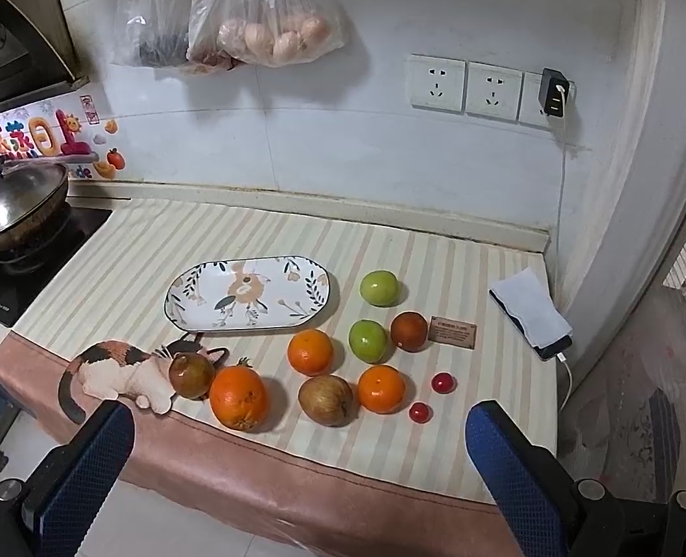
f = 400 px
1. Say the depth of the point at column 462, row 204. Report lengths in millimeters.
I'd estimate 721 millimetres.
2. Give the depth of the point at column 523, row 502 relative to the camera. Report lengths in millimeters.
It's about 81 millimetres away.
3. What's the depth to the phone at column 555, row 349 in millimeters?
Roughly 555 millimetres from the viewpoint.
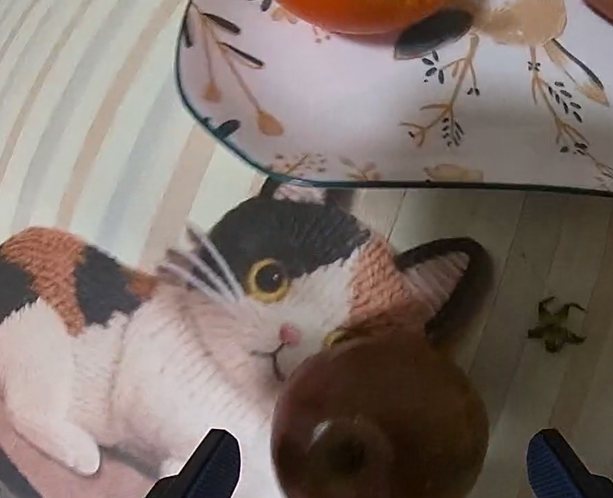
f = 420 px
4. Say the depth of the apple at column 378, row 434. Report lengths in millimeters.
I'd estimate 90 millimetres.
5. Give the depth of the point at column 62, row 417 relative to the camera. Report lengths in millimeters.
It's about 170 millimetres away.
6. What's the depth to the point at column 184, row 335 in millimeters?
Roughly 161 millimetres from the viewpoint.
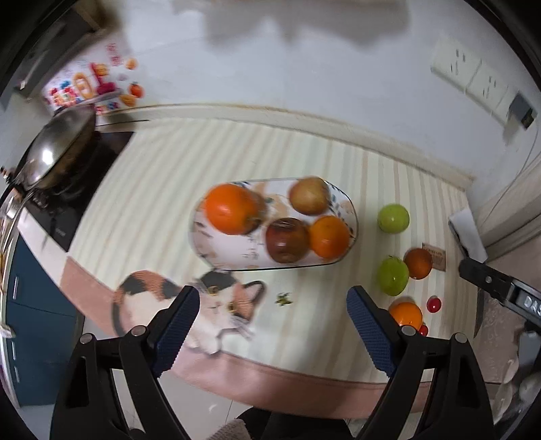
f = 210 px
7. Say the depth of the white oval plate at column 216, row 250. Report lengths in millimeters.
I'd estimate 326 millimetres.
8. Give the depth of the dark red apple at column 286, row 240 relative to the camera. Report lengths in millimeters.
It's about 274 millimetres away.
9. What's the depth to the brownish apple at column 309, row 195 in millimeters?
Roughly 305 millimetres from the viewpoint.
